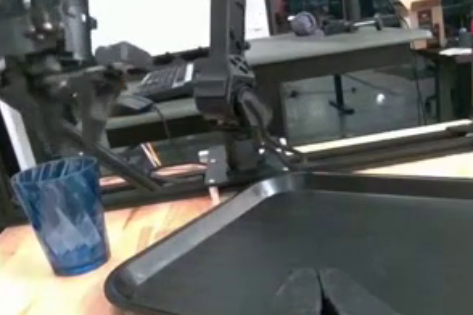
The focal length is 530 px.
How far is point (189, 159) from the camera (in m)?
0.946
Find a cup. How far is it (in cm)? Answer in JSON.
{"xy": [69, 216], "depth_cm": 54.6}
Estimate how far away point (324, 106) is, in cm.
424.0
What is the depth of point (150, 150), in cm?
110.6
